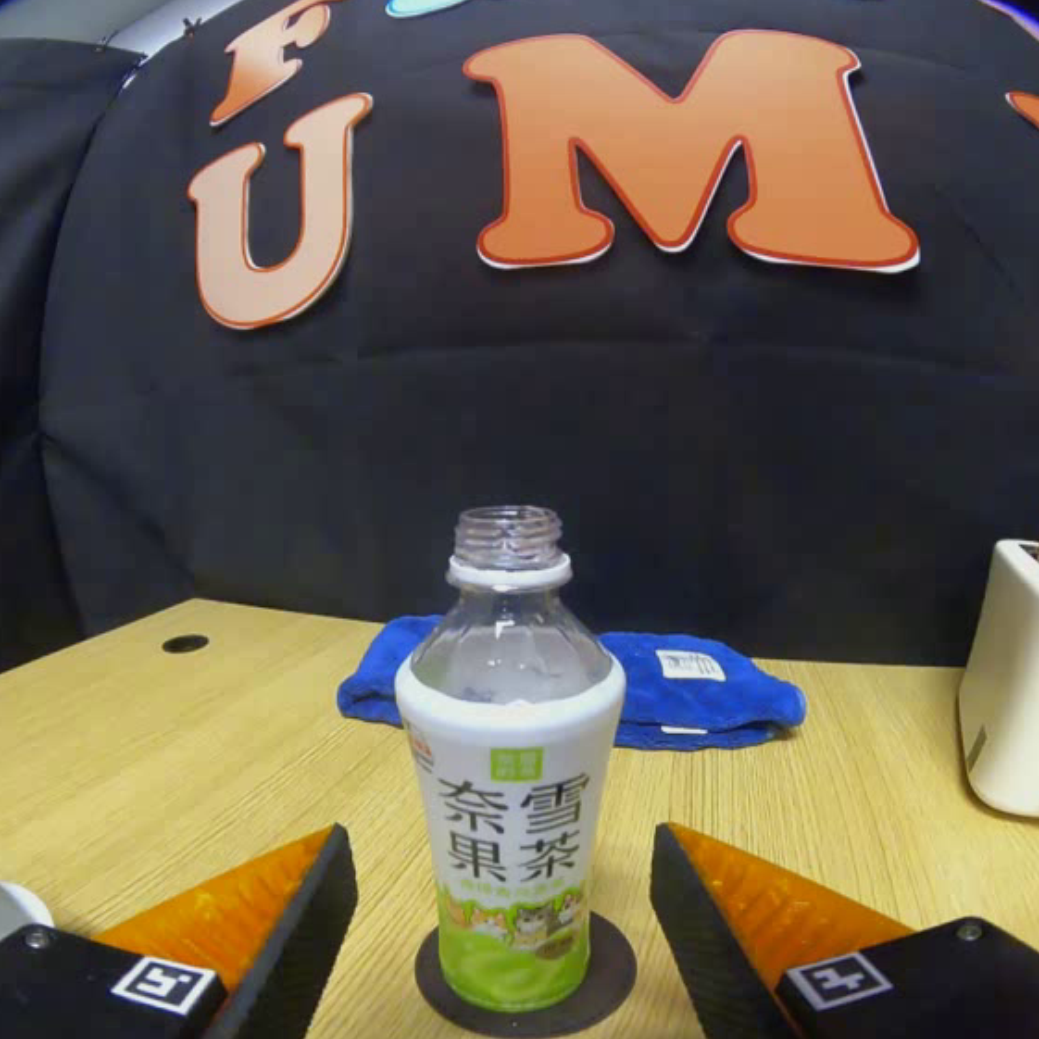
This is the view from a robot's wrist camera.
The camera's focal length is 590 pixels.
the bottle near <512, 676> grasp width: 1.9 inches.
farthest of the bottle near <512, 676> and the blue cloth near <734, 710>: The blue cloth.
